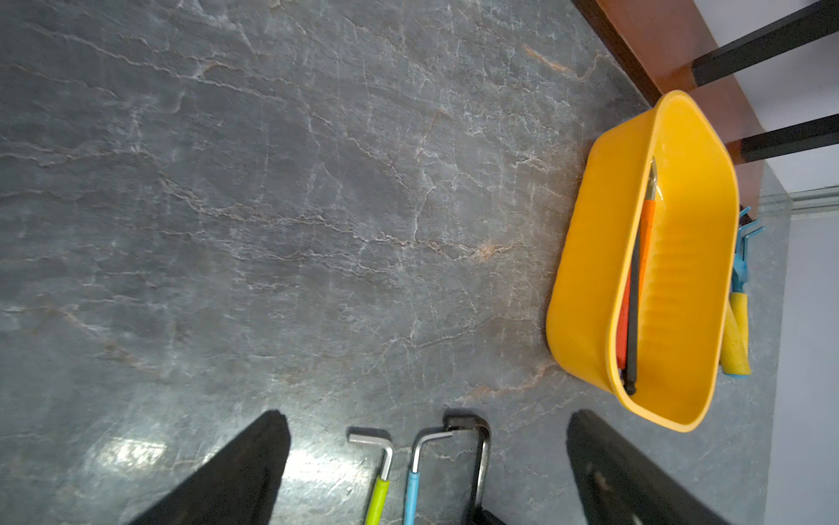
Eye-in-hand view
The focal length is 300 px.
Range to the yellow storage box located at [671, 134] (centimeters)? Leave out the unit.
27.4
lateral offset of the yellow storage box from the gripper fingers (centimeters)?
right by 23.1
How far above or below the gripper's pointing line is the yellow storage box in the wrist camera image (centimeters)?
up by 6.1
